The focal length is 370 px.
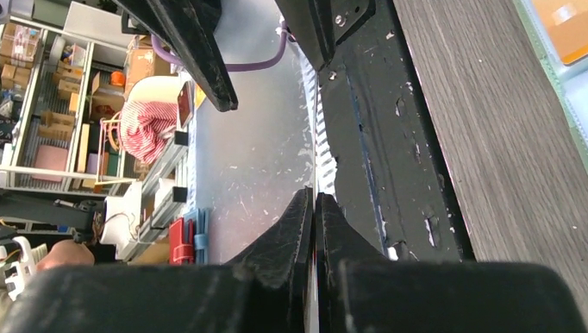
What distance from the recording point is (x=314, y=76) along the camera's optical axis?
0.39 meters

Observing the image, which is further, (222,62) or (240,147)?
(240,147)

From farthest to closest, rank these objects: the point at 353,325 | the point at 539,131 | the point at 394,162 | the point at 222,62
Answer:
the point at 394,162 → the point at 539,131 → the point at 222,62 → the point at 353,325

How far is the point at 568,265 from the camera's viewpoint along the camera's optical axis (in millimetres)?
177

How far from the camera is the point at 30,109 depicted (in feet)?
10.99

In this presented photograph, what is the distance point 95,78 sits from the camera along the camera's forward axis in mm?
3803

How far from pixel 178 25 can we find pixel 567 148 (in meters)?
0.20

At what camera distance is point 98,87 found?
3806 mm

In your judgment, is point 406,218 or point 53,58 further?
point 53,58

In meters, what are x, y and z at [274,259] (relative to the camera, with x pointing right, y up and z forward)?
(-0.004, -0.020, 0.081)

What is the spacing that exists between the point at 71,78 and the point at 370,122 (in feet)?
13.05

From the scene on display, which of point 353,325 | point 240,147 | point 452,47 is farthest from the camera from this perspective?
point 240,147

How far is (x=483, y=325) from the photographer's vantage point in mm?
30

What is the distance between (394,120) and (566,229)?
0.14 meters

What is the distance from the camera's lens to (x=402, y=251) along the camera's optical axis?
26.6 cm

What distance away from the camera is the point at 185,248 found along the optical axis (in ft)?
1.90

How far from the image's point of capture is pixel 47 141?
340.6cm

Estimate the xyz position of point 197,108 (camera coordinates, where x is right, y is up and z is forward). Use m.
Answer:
(-0.180, 0.111, 0.714)

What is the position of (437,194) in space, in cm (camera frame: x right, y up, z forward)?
(9.8, -1.9, 24.7)

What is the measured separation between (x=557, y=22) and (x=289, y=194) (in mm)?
283

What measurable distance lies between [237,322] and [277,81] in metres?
0.45

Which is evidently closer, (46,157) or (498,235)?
(498,235)

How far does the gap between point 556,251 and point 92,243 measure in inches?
37.55
